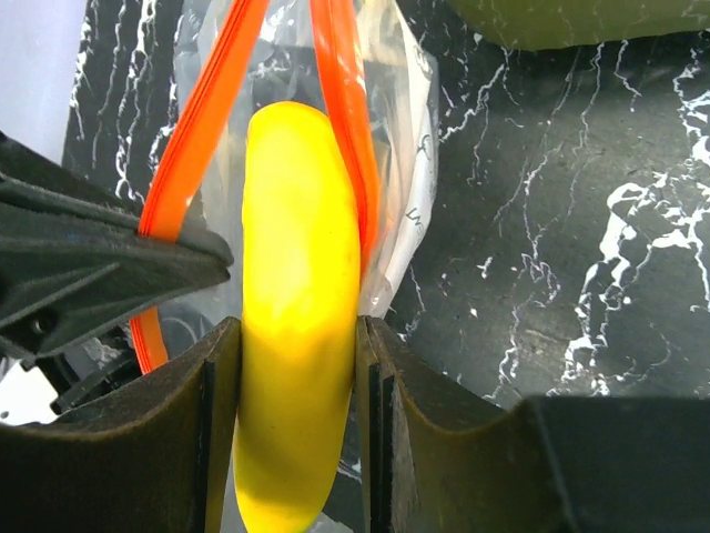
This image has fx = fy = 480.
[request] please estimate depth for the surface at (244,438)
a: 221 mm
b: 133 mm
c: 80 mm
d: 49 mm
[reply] b
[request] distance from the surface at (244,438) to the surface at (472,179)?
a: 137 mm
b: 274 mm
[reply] b
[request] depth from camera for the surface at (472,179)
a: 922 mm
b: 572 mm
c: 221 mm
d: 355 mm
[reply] d
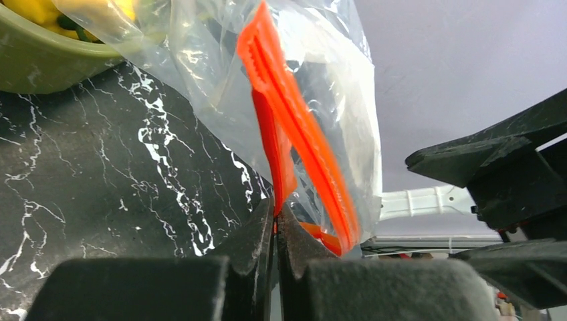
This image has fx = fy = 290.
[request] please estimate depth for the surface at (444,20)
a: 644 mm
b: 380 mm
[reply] a
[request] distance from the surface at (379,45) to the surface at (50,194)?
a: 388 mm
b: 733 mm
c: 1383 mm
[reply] b
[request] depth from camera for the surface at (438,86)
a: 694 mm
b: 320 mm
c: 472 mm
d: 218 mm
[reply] a
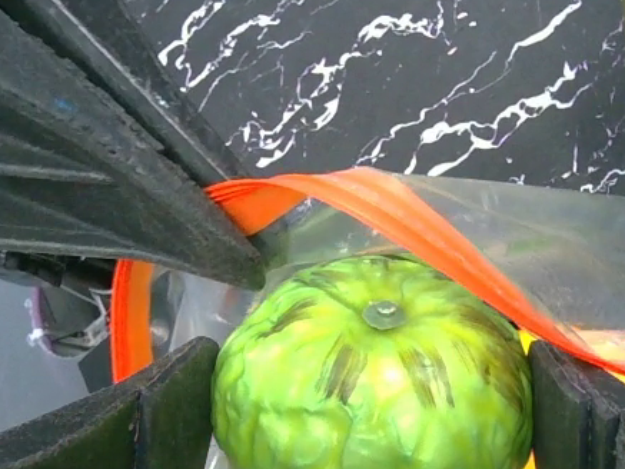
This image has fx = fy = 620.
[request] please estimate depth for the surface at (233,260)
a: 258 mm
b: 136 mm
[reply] b
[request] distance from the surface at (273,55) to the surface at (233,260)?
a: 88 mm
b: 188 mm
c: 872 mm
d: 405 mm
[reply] d
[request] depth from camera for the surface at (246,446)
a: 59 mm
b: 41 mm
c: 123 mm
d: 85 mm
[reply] c
